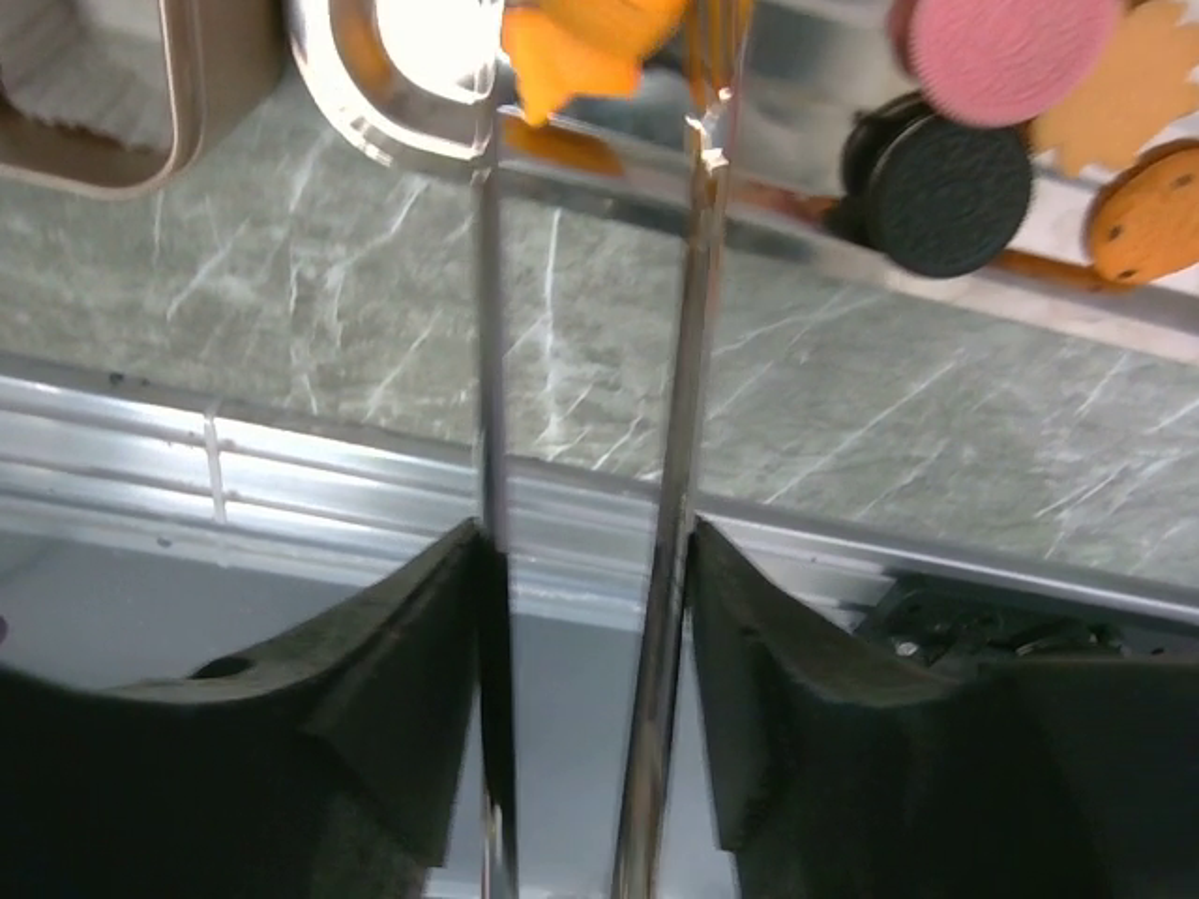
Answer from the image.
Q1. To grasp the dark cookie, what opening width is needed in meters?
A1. 0.054

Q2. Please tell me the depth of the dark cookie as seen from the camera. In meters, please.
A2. 0.201

